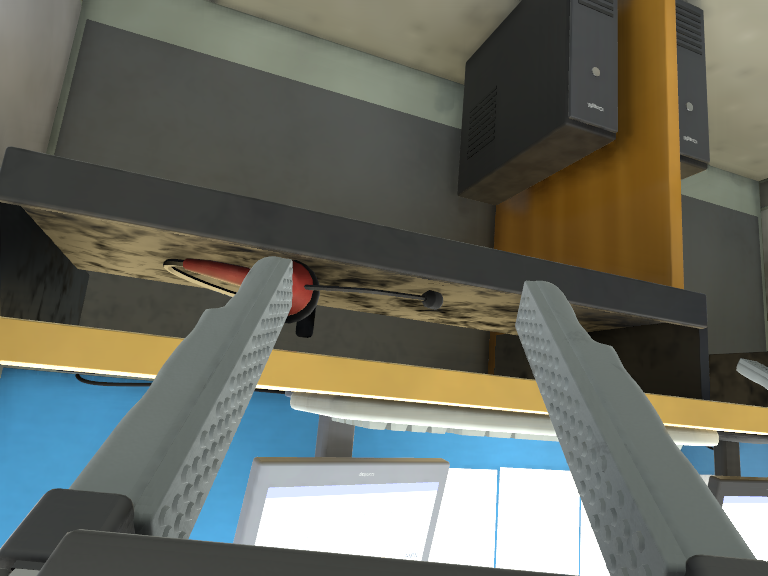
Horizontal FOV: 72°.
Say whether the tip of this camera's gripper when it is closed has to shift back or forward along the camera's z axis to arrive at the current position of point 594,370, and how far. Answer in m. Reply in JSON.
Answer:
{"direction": "back", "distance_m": 0.051}

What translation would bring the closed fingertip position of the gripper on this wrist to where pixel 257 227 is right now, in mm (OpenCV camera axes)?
(-93, -43, 188)

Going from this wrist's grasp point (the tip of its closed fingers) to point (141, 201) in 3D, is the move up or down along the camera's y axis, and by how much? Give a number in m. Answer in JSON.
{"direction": "up", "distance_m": 0.056}

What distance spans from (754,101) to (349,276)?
1237 millimetres

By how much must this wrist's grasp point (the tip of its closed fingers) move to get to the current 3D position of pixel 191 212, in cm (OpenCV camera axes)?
(-13.3, -5.1, 17.4)

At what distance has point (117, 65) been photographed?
37.95 inches

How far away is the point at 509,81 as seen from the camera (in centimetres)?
96.9

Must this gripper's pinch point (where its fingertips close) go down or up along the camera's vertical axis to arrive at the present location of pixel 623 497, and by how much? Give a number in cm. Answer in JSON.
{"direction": "down", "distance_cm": 3.4}

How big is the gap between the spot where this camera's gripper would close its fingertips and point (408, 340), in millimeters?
923

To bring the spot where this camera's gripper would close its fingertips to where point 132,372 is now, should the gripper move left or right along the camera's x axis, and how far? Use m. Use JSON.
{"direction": "left", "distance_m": 0.151}

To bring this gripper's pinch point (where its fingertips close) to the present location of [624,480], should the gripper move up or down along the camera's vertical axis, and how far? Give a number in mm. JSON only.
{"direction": "down", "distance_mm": 31}

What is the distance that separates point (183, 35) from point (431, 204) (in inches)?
23.56

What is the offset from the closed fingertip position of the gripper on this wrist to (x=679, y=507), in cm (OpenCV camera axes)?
(4.0, 3.3, -8.5)

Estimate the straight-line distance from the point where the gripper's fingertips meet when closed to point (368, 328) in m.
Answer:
0.893

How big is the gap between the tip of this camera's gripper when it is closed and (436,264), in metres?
0.236

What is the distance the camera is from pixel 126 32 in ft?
3.214

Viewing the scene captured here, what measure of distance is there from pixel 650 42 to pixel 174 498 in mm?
987

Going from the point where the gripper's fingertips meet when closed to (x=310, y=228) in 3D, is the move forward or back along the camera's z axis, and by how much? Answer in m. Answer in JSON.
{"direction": "forward", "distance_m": 0.201}

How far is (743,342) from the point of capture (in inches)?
56.88

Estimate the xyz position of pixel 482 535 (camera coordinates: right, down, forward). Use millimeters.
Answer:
(201, 506, 1070)
